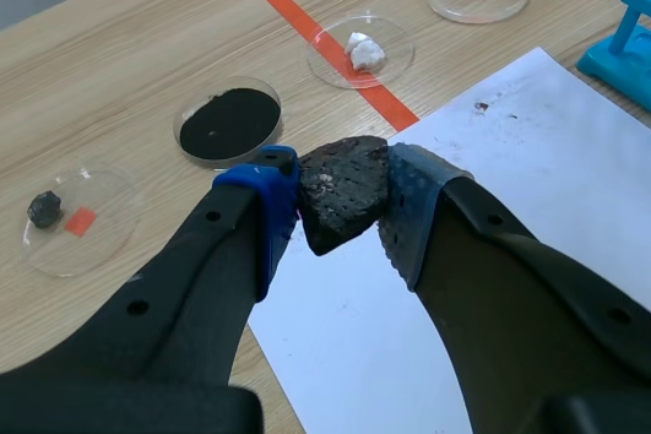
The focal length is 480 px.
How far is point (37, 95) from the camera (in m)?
0.45
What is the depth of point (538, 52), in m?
0.38
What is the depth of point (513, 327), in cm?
9.0
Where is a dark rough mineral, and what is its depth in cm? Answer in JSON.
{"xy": [345, 194], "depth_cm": 14.0}
